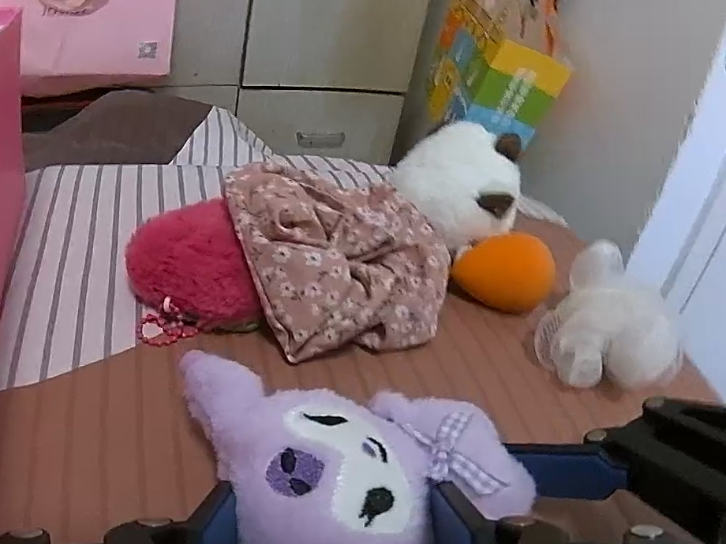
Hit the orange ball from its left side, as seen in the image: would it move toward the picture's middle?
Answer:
No.
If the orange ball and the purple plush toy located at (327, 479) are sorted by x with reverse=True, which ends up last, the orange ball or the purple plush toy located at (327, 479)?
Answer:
The purple plush toy.
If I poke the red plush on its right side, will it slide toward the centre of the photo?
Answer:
No.
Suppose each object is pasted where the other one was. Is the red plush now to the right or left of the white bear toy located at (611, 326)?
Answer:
Right.
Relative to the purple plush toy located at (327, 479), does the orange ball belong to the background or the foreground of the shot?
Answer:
The background.
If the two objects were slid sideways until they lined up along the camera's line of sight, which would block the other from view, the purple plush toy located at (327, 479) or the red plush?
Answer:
The purple plush toy.
